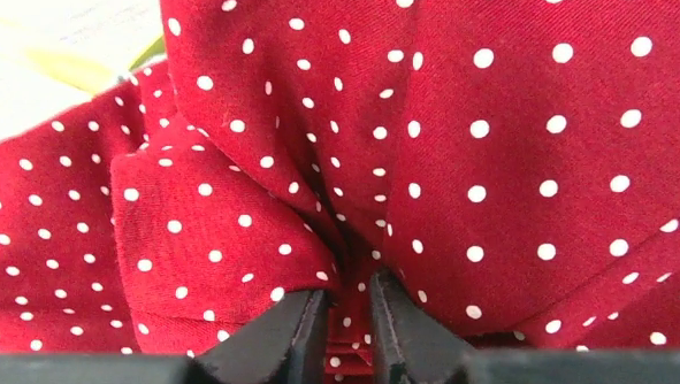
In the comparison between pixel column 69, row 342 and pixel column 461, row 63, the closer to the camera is pixel column 461, row 63.
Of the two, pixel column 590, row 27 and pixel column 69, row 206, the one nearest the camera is pixel column 590, row 27.
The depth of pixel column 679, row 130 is 9 cm.
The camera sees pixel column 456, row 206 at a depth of 11 cm.
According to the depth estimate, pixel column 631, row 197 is 10 cm from the camera.
